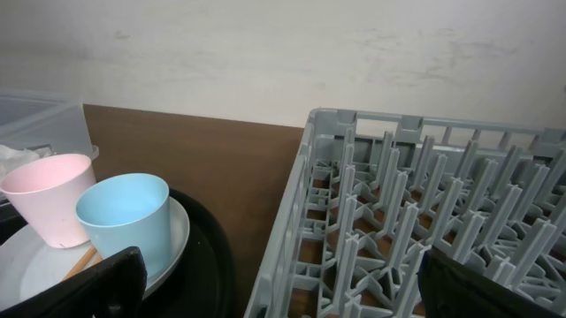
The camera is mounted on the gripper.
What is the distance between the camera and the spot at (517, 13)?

46.0 cm

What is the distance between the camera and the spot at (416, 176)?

41.6 cm

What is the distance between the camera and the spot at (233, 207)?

39.4 cm

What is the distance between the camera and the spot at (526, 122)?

53.1 cm

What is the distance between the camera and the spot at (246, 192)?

42.6 cm

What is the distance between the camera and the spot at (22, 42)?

70.4 cm

